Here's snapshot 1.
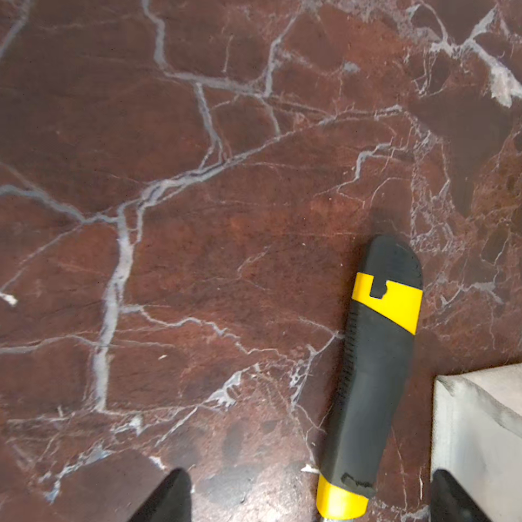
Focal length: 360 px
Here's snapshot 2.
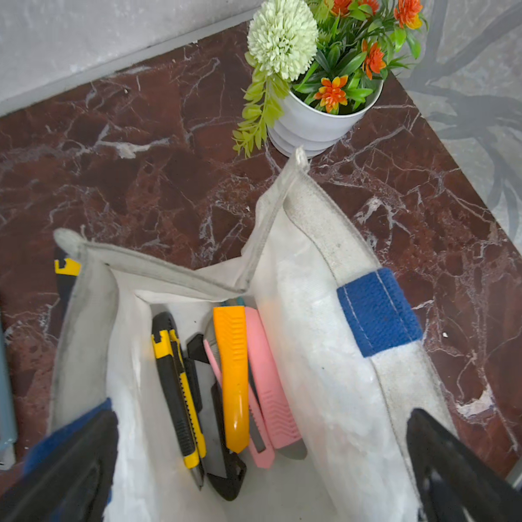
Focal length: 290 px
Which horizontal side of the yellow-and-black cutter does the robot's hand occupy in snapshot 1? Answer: left
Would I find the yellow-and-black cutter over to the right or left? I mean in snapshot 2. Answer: left
